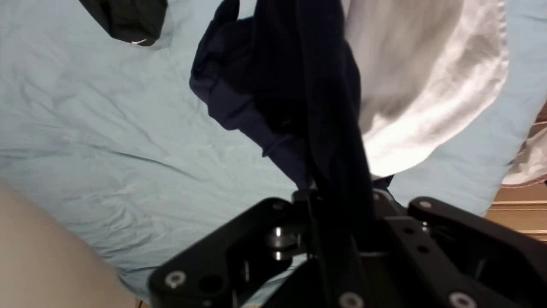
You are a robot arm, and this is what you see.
**So how far away from us is the spot at (243, 195) in this picture? No need to be exact.**
33 inches

**Need depth of the spot at (92, 184) from the camera. No need to be exact.**
34 inches

**Looking at this photo, is the spot at (12, 76) farther from the camera than the spot at (193, 217)? Write 1 for yes and 0 for no.**
0

**the spot at (125, 26) further from lens than the spot at (132, 217)
Write 1 for yes and 0 for no.**
0

